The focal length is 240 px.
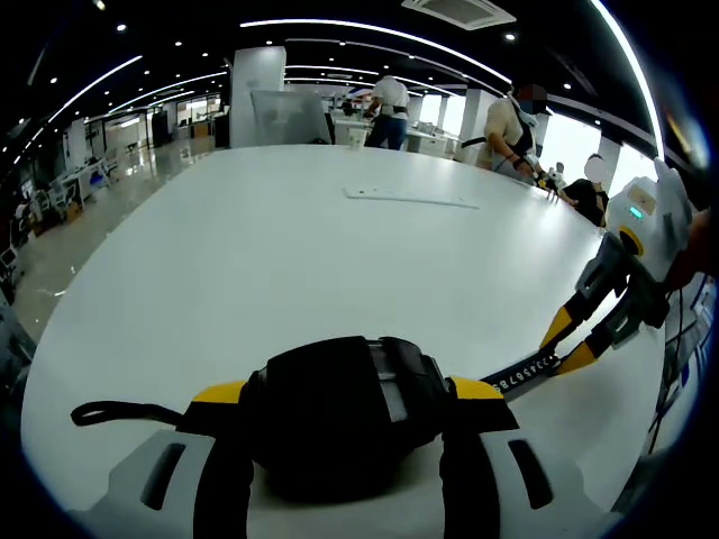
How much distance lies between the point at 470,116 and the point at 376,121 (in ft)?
13.667

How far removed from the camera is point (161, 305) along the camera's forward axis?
0.174 metres

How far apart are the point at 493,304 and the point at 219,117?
576.7 cm

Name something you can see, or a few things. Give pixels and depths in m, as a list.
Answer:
- case (343, 411): 0.062 m

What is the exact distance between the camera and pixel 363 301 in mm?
217

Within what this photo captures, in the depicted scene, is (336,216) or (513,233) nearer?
(336,216)

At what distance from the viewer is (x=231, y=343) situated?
0.162 m

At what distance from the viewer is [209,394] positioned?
0.252 ft

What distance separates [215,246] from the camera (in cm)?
25.7

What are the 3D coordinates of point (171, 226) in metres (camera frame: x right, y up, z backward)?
(-0.286, 0.075, -0.287)

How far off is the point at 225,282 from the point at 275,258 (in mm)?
63

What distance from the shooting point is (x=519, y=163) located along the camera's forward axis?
101.7cm

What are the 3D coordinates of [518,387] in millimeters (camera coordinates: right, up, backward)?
(139, -96, -148)

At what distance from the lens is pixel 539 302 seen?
0.242 meters

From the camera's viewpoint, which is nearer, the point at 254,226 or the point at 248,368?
the point at 248,368

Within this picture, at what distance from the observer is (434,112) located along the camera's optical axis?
5196mm

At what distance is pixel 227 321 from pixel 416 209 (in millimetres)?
358

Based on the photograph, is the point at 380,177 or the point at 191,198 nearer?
the point at 191,198
